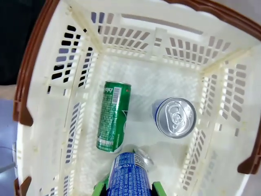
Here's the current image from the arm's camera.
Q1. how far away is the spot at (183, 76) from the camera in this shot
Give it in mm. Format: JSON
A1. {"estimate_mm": 217}

